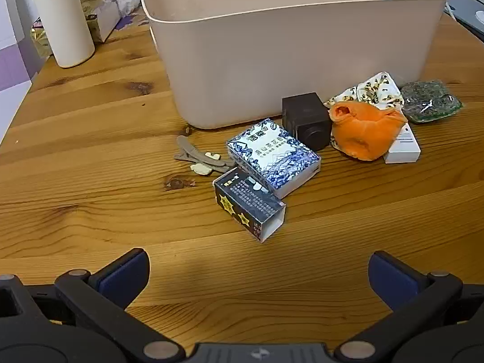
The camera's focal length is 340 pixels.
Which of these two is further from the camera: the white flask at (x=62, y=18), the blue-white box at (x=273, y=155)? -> The white flask is more distant.
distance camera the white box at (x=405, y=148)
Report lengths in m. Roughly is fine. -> Roughly 0.27 meters from the viewpoint.
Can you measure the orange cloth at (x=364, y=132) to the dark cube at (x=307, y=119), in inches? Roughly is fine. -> Approximately 2 inches.
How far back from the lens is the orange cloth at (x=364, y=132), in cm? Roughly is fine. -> That's 26 centimeters.
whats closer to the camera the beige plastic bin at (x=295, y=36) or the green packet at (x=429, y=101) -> I'd say the beige plastic bin.
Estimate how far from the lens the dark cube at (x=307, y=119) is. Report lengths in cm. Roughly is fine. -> Approximately 27 centimeters.
